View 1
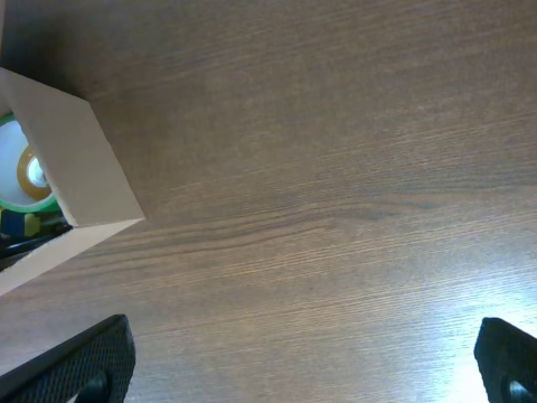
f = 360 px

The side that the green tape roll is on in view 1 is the left.
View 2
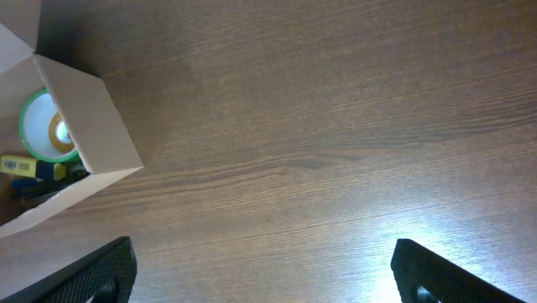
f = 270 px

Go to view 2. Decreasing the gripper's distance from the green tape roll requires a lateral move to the left.
